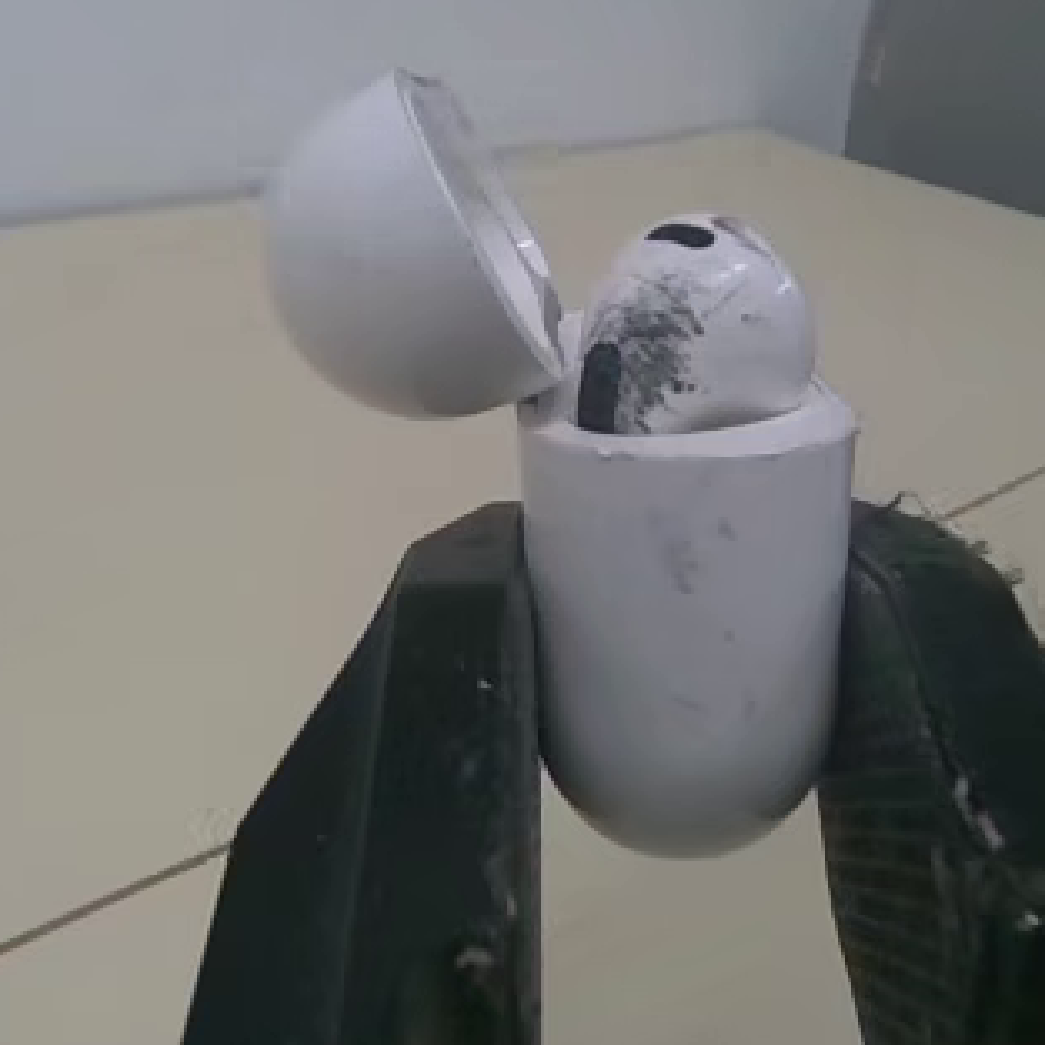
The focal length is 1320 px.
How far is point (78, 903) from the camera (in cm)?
23.3
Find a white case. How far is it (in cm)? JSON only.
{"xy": [682, 636], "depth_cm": 7.3}
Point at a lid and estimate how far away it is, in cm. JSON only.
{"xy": [375, 252], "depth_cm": 6.9}
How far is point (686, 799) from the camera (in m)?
0.078
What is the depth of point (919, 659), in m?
0.070
